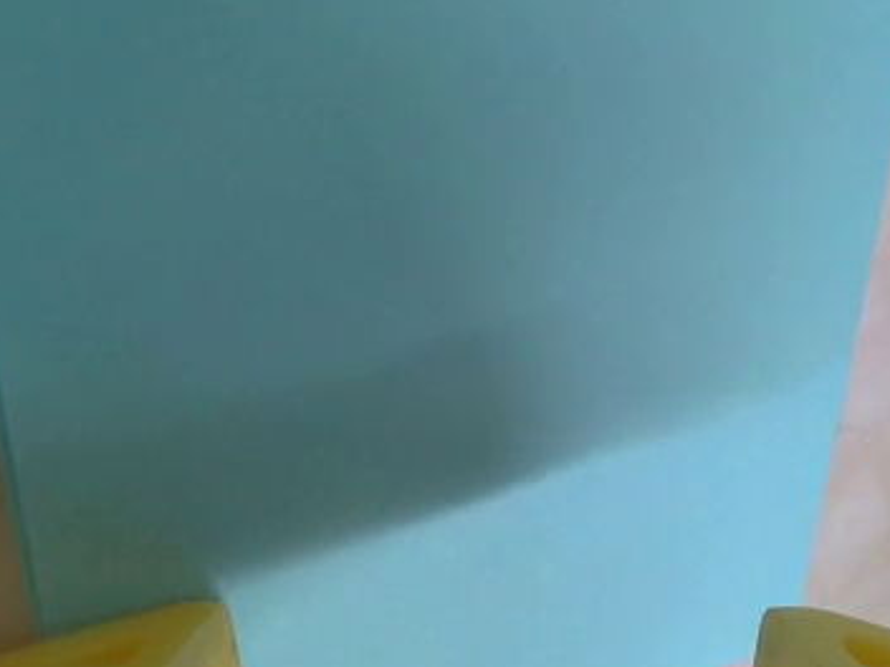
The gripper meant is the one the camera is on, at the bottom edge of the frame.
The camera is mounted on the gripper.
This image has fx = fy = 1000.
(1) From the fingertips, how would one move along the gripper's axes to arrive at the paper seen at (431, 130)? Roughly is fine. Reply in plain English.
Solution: The move is 6 millimeters left, 46 millimeters up and 16 millimeters forward.
